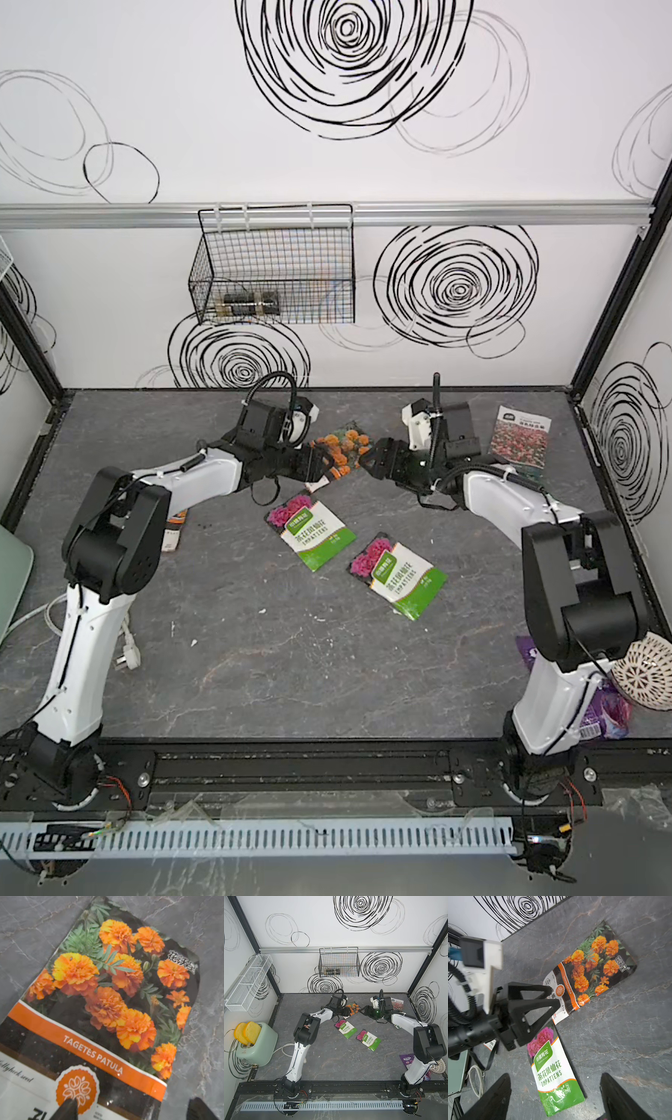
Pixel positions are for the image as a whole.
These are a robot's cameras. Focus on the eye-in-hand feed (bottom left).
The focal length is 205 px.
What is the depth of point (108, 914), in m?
0.17
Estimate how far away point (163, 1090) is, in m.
0.14
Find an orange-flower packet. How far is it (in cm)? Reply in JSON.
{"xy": [110, 993], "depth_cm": 14.8}
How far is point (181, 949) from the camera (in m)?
0.18
